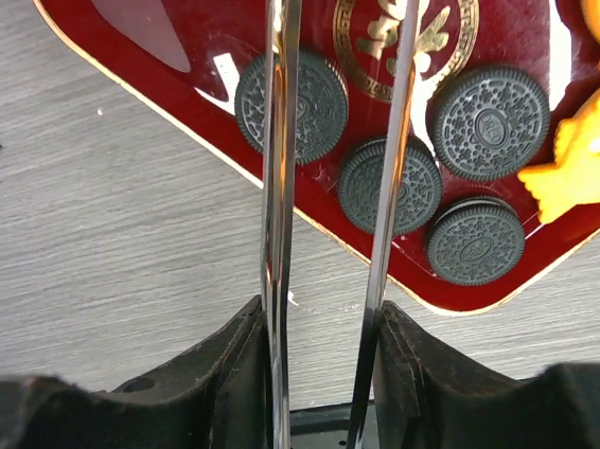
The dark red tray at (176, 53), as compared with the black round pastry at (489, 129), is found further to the left in the image.
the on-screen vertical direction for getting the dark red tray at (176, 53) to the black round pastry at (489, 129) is down
